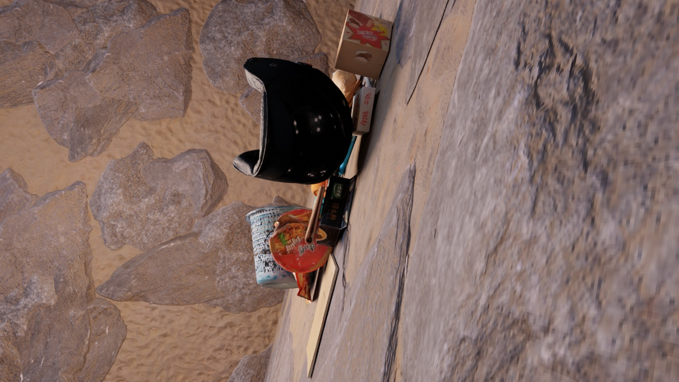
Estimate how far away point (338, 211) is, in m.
0.947
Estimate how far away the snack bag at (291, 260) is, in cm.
119.0
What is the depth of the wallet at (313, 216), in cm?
96.9
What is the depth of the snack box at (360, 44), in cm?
96.2
